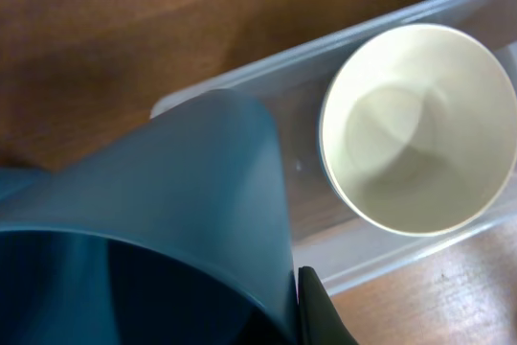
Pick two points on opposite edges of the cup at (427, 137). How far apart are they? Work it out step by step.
True size ≈ 16.7 cm
Opposite edges: (349, 58), (492, 202)
Size in pixels = √((492 − 349)² + (202 − 58)²) = 203 px
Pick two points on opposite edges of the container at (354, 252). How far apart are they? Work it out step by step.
True size ≈ 18.7 cm
Opposite edges: (335, 32), (422, 257)
Size in pixels = √((422 − 335)² + (257 − 32)²) = 241 px
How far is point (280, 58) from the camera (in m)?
0.225
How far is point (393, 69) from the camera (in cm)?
28.8
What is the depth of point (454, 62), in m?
0.269
